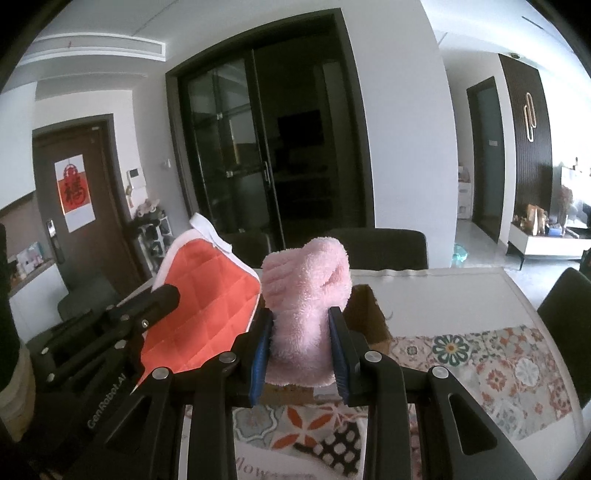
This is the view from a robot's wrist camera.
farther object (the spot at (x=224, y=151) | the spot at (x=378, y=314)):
The spot at (x=224, y=151).
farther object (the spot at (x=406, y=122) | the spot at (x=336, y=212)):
The spot at (x=336, y=212).
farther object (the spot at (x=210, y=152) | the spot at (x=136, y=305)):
The spot at (x=210, y=152).
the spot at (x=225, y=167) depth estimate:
1.74 metres.
